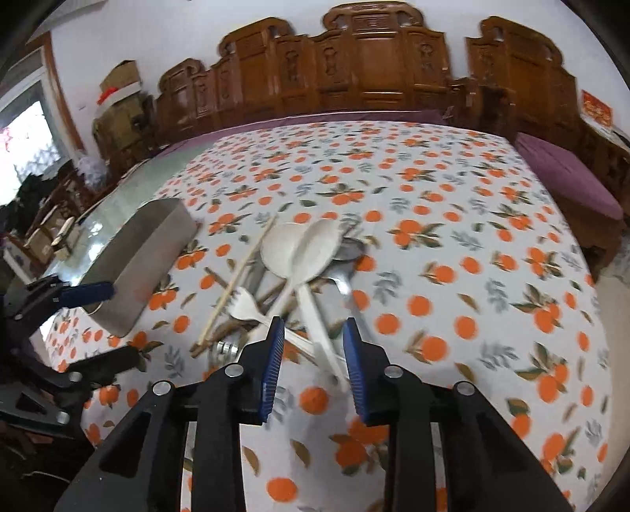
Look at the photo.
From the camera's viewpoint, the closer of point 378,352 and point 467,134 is point 378,352.
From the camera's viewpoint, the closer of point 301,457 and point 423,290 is point 301,457.
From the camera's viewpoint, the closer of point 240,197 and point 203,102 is point 240,197.
